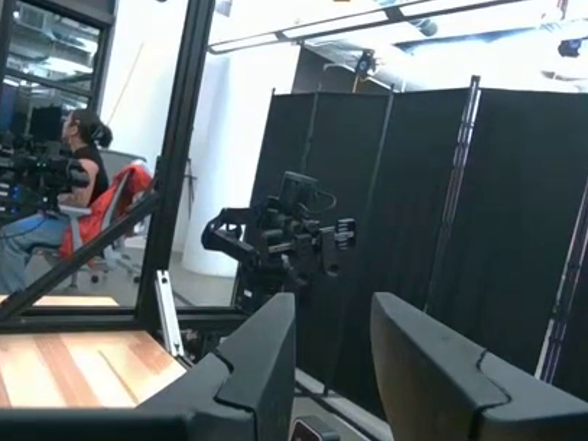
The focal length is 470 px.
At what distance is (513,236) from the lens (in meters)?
1.746

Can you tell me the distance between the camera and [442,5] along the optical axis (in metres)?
2.527

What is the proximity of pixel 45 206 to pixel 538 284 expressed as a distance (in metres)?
1.947

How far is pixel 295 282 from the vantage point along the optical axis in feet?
2.982

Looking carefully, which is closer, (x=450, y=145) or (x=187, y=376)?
(x=187, y=376)

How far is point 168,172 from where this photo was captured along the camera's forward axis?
0.756 meters

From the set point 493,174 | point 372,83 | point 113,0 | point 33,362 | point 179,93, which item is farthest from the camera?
point 372,83

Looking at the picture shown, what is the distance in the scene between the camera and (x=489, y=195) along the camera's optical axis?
1.816m

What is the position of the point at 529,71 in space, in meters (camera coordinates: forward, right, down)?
(3.104, 1.553, -0.979)

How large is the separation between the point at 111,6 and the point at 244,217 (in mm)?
3107

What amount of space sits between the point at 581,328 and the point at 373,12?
77.67 inches

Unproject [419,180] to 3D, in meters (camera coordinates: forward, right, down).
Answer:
(2.022, 0.540, -0.172)

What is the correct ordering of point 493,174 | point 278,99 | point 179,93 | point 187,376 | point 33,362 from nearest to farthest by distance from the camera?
point 187,376
point 33,362
point 179,93
point 493,174
point 278,99

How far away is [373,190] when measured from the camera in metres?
2.206

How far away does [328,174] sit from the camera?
2.429 m

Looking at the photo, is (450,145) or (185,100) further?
(450,145)

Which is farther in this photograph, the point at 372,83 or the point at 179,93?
the point at 372,83

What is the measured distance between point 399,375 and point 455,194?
1.912 meters

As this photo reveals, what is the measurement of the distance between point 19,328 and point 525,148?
171.2cm

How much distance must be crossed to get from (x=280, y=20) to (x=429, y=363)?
3538 mm

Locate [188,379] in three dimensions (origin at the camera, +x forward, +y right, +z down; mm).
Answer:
(65, -15, 22)

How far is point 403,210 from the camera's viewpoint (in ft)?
6.781

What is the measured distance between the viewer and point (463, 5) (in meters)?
2.484
